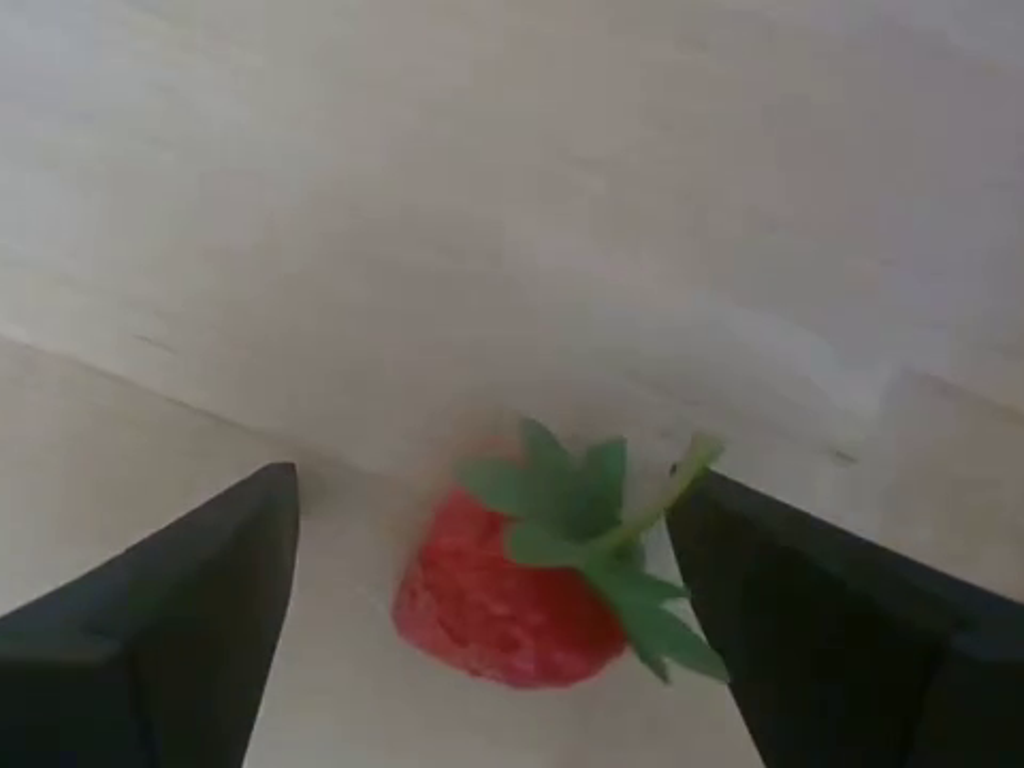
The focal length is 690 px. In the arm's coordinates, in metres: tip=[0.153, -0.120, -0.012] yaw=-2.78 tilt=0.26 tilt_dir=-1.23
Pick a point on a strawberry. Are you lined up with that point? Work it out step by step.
Strawberry: at (504, 600)
Spot straight below the gripper: (507, 503)
Gap right in the image ≈ -0.001 m
Gap up in the image ≈ -0.012 m
Image right, in the arm's axes = (cos(yaw), sin(yaw)) = (cos(-2.78), sin(-2.78)) = (-0.935, -0.354)
Image up, in the arm's axes = (-sin(yaw), cos(yaw)) = (0.354, -0.935)
Move = gap right × image right + gap up × image up = -0.001 × (-0.935, -0.354) + (-0.012) × (0.354, -0.935) = (-0.003, 0.012) m
Goal = tip + move = (0.153, -0.120) + (-0.003, 0.012) = (0.150, -0.108) m
Length of the move = √((-0.003)² + 0.012²) = 0.012 m
Lined up (within 0.02 m)? 0.012 < 0.02, so yes
